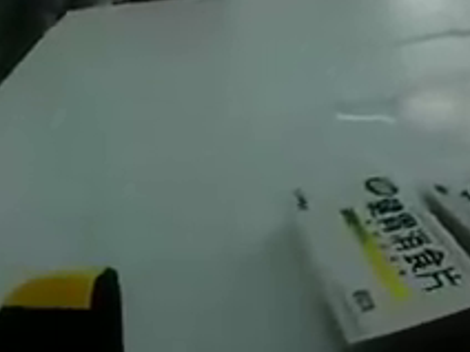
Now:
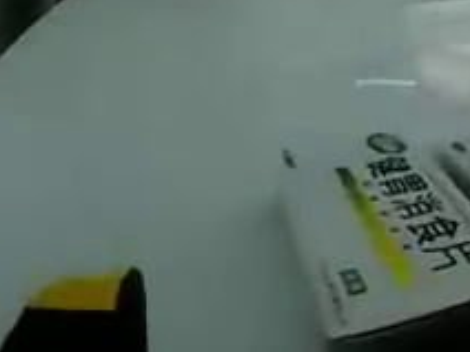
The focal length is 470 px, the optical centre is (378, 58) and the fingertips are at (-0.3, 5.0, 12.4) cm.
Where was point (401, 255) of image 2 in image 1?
[399, 279]
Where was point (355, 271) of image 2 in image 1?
[365, 292]
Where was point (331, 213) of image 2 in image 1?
[341, 246]
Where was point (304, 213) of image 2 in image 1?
[319, 247]
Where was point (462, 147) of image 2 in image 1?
[444, 189]
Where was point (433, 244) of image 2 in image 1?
[424, 270]
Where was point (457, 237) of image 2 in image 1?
[443, 265]
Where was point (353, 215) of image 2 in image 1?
[358, 248]
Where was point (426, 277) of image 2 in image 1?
[420, 296]
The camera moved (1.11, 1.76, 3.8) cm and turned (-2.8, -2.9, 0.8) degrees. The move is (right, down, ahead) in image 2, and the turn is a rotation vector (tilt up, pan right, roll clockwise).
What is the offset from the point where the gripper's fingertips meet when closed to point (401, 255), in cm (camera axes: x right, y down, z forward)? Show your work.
In image 1: (399, 279)
Lens distortion: large, but it mostly cancels out here
Corrected for the turn = (399, 279) rotated by (2.8, 2.9, -0.8) degrees = (425, 252)
Shift in x = 425 − 401 = 24 px
Pixels from centre = 425 − 378 = 47 px
Depth = (focal length × move right − pixels from centre × move ahead) / shift = (470 × 1.11 − 47 × 3.8) / 24 = (521.7 − 178.6) / 24 = 343.1 / 24 = 14.3 cm
Right of the camera ≈ 0.8 cm
Down from the camera ≈ 6.4 cm
Offset = (right, down, depth) − fingertips = (0.8, 6.4, 14.3) − (-0.3, 5.0, 12.4) = (1.1, 1.4, 1.9) cm
Would the fingertips close on that exact spot? no
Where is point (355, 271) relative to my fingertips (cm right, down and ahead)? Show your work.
In image 1: (365, 292)
Lens distortion: large, but it mostly cancels out here
Corrected for the turn = (365, 292) rotated by (2.8, 2.9, -0.8) degrees = (392, 264)
Shift in x = 392 − 355 = 37 px
Pixels from centre = 392 − 378 = 14 px
Depth = (focal length × move right − pixels from centre × move ahead) / shift = (470 × 1.11 − 14 × 3.8) / 37 = (521.7 − 53.2) / 37 = 468.5 / 37 = 12.7 cm
Right of the camera ≈ -0.7 cm
Down from the camera ≈ 6.2 cm
Offset = (right, down, depth) − fingertips = (-0.7, 6.2, 12.7) − (-0.3, 5.0, 12.4) = (-0.4, 1.2, 0.3) cm
Would the fingertips close on that exact spot? maybe
